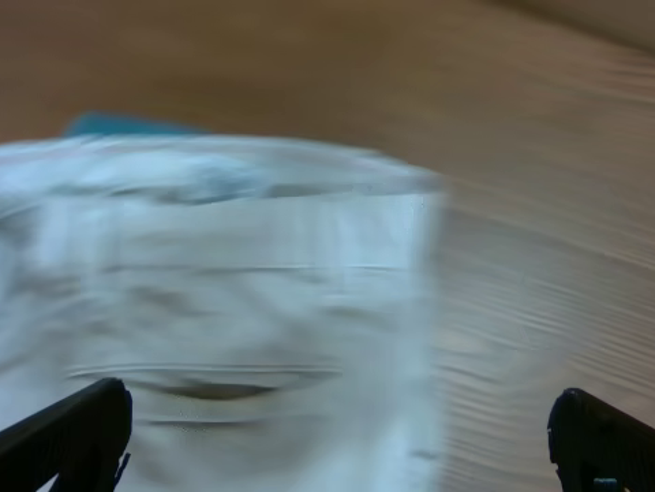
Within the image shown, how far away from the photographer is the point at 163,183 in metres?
0.311

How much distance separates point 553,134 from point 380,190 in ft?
0.458

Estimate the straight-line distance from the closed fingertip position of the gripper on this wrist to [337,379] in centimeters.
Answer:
21.1

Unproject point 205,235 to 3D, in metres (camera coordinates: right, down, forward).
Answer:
(-0.084, -0.007, 0.309)

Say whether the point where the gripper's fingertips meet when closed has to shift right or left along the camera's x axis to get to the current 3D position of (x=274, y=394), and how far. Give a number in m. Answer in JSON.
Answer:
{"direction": "left", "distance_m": 0.038}

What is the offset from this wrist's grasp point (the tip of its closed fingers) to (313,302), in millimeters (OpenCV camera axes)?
(-12, 5, 208)

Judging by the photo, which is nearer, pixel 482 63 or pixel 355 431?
pixel 355 431

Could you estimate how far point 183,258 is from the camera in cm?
30.7

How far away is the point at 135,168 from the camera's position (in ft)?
1.023

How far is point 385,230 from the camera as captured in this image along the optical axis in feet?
1.039

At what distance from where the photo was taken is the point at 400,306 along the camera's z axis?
12.21 inches

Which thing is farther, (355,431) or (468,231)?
(468,231)

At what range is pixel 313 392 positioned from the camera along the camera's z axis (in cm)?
29.8

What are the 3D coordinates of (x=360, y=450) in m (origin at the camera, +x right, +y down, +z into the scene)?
(0.023, 0.137, 0.296)

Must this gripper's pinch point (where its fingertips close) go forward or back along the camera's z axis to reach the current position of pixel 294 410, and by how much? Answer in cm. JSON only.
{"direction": "forward", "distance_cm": 20.2}

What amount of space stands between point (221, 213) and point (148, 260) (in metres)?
0.059

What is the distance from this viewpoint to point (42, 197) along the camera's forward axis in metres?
0.315

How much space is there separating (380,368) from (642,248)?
0.697ft

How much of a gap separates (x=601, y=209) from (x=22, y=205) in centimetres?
41.6

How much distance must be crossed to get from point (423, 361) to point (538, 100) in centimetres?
21.4

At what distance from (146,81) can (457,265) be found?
0.270m

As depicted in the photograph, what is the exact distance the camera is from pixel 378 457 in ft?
0.974

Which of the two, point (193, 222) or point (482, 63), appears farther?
point (482, 63)

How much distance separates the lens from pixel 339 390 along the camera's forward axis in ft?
0.979

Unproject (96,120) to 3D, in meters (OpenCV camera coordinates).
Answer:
(-0.172, -0.093, 0.335)
